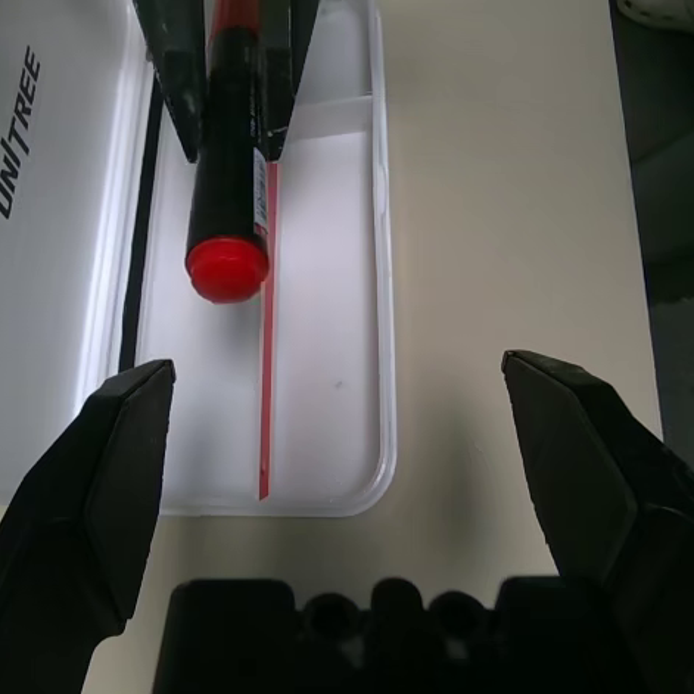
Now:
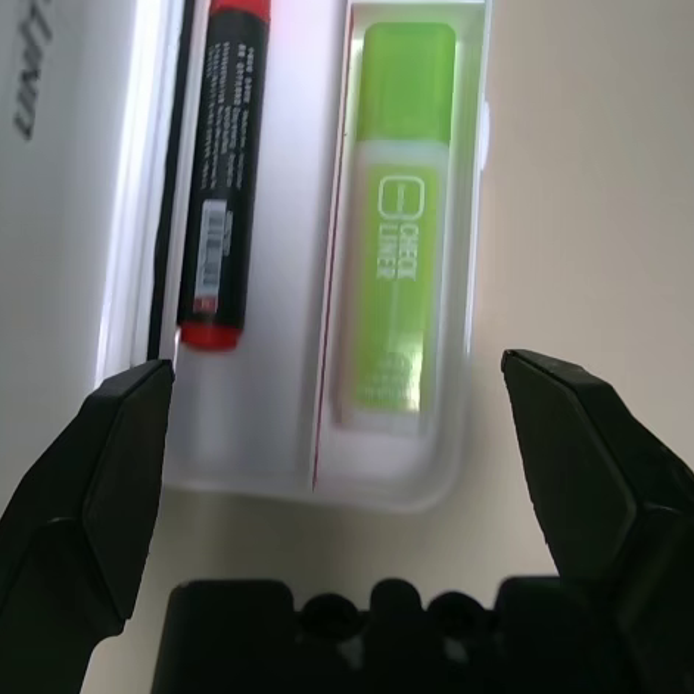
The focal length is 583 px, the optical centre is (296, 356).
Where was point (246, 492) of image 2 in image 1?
[204, 511]
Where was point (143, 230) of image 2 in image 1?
[112, 296]
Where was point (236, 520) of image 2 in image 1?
[196, 538]
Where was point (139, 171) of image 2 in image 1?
[108, 252]
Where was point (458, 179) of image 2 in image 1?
[366, 231]
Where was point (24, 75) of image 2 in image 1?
[4, 173]
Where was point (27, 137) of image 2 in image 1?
[6, 218]
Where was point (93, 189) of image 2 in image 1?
[67, 262]
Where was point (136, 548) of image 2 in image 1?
on the gripper
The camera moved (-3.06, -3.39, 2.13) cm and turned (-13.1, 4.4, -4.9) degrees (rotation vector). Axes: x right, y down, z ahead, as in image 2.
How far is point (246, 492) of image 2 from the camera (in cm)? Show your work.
In image 1: (204, 511)
Lens distortion: small
Without the rotation = (204, 511) rotated by (13.1, -4.4, 4.9) degrees = (154, 366)
Disparity in y = 366 - 492 = -126 px
Pixels from centre = 366 - 356 = 10 px
Depth = (focal length * move down - pixels from centre * move ahead) / disparity = (583 * (-3.39) - 10 * 2.13) / (-126) = (-1976.37 - 21.3) / (-126) = -1997.67 / (-126) = 15.9 cm
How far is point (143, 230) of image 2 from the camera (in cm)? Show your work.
In image 1: (112, 296)
Lens distortion: small
Without the rotation = (112, 296) rotated by (13.1, -4.4, 4.9) degrees = (62, 132)
Disparity in y = 132 - 230 = -98 px
Pixels from centre = 132 - 356 = -224 px
Depth = (focal length * move down - pixels from centre * move ahead) / disparity = (583 * (-3.39) - (-224) * 2.13) / (-98) = (-1976.37 - (-477.12)) / (-98) = -1499.25 / (-98) = 15.3 cm
